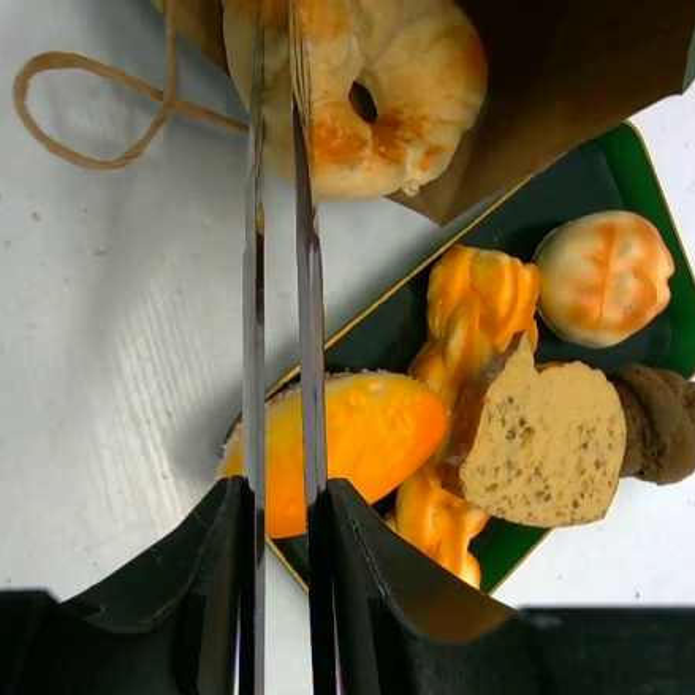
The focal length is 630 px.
Query: If the round bun and the orange oval roll near (364,436) traded places, would the orange oval roll near (364,436) then be on the right or left of the round bun in the photo?
Result: right
Query: Tapping the round bun on its right side as the camera sees it: will that move the round bun away from the orange oval roll near (364,436)?
Result: no
Query: Which of the round bun or the orange oval roll near (364,436) sits with a smaller gap to the image's lower border?
Result: the orange oval roll
Query: Reading the image line by line, starting at the top like a page of text, which of the orange oval roll near (364,436) or the twisted roll near (475,317) comes earlier?
Result: the twisted roll
